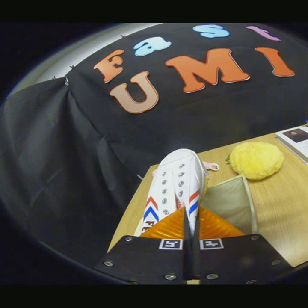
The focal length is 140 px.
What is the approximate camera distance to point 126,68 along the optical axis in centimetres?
67.8

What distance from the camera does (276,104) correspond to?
0.484 metres

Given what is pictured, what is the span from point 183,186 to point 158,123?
0.696 m

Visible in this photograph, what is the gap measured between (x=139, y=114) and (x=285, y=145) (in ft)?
2.600

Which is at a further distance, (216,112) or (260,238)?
(216,112)

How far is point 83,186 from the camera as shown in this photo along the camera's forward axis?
2.711 feet

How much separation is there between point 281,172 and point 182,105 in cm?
59.7

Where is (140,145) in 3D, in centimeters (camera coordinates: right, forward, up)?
(-9.1, 93.0, 6.3)

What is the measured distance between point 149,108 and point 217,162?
504 mm

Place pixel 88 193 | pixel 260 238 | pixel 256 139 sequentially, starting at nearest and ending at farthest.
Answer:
pixel 260 238 < pixel 256 139 < pixel 88 193

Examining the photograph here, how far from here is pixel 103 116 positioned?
904 millimetres

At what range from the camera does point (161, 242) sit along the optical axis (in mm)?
69

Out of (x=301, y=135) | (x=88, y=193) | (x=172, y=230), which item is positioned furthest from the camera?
(x=88, y=193)

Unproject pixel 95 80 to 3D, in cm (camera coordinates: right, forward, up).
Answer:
(-44.3, 77.4, 56.2)

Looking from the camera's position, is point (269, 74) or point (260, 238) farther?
point (269, 74)

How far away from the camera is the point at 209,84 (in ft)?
1.921

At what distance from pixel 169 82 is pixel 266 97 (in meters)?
0.527

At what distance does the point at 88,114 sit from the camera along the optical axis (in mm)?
939

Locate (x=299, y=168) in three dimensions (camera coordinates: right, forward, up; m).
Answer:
(0.444, 0.260, -0.048)

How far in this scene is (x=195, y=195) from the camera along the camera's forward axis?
0.136m

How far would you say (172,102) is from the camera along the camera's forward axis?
2.320 ft

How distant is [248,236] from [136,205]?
54.3 cm

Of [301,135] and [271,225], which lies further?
[301,135]
